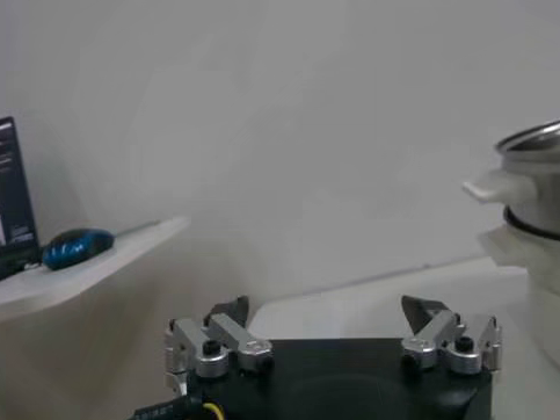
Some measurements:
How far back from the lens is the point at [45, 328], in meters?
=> Approximately 0.922m.
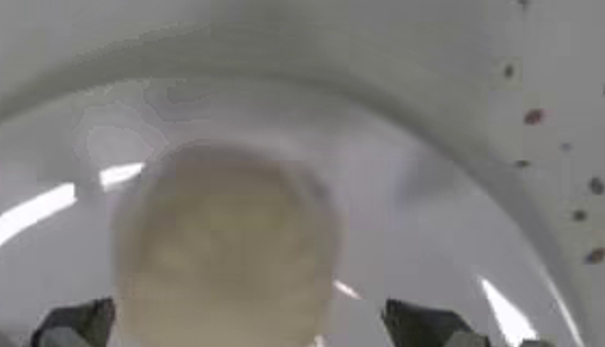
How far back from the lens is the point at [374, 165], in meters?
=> Approximately 0.286m.
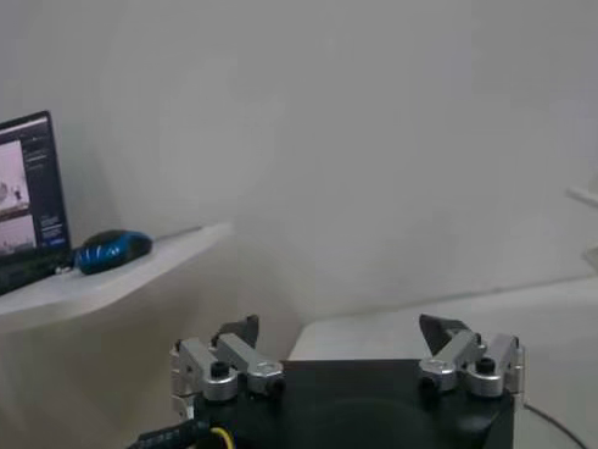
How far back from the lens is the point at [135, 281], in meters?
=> Approximately 0.376m.
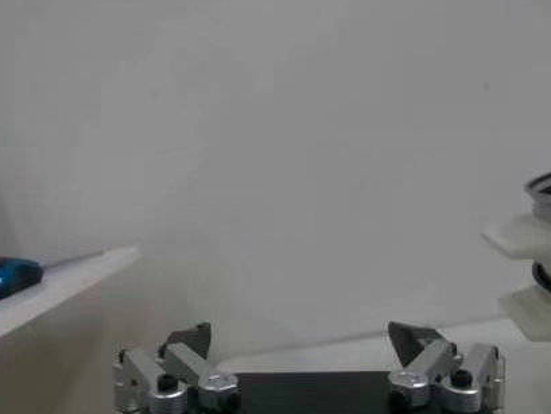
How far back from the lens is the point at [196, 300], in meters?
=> Approximately 0.727m.
